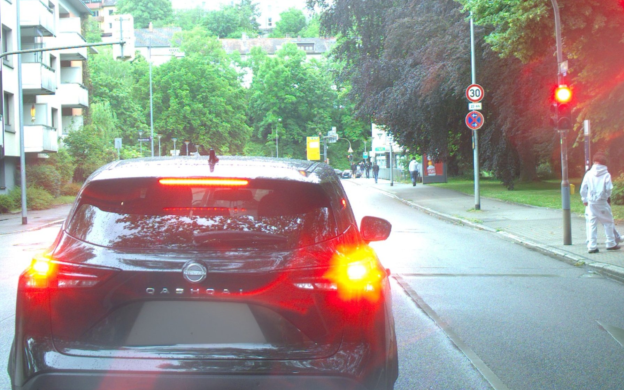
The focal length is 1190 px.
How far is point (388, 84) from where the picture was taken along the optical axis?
59.5 m

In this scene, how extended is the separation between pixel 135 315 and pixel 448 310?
8.66 m

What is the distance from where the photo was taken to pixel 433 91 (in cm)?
5103

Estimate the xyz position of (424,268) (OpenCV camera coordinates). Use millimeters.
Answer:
(1780, 1161, 18984)

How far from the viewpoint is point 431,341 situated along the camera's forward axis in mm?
10933

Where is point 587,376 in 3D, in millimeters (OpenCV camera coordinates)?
(2101, 1373, 9120)

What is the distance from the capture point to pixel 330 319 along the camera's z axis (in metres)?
5.12

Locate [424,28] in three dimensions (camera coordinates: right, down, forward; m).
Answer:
(5.47, -7.99, 57.73)

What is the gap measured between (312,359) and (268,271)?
430 mm

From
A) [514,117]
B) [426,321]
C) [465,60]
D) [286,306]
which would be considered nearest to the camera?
[286,306]

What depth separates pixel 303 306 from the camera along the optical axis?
16.7 ft

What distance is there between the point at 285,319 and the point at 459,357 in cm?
516

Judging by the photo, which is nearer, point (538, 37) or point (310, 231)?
point (310, 231)

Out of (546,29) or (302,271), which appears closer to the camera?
(302,271)

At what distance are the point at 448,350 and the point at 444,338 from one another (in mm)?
873

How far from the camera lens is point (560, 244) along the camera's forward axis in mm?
23807

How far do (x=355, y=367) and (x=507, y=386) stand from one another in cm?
371

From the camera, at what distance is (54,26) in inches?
2127

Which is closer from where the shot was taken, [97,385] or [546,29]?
[97,385]

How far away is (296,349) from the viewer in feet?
17.0

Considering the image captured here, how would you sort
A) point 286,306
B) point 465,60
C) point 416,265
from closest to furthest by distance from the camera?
point 286,306 → point 416,265 → point 465,60

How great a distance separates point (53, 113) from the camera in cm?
5483

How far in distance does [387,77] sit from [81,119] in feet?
62.2
